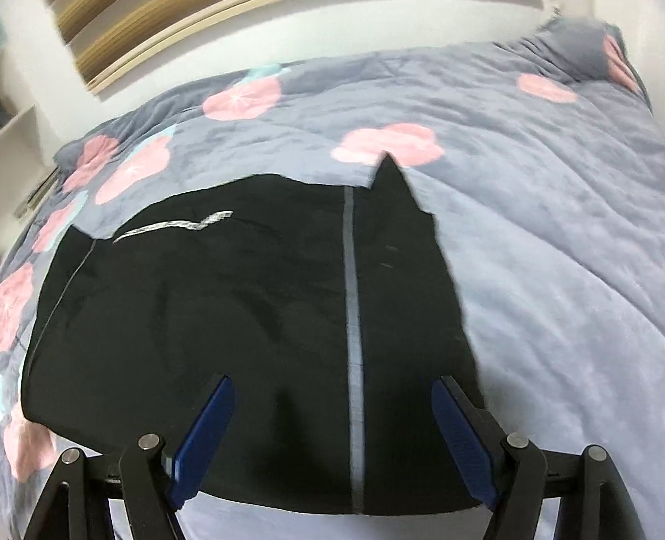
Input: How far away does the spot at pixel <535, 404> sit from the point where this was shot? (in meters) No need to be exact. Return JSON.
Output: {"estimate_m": 0.16}
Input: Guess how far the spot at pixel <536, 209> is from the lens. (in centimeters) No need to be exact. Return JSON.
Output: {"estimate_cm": 27}
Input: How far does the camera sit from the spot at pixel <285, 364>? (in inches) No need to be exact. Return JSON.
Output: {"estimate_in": 6}
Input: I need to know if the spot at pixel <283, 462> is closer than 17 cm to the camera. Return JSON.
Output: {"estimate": true}
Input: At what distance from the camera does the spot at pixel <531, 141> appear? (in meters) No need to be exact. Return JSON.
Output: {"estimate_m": 0.33}
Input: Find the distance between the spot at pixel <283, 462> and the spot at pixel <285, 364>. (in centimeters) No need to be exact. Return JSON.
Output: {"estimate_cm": 6}
